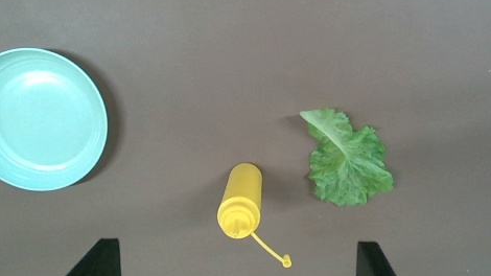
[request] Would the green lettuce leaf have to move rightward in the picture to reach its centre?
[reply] no
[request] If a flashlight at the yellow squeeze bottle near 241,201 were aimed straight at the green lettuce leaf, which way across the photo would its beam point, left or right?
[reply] right
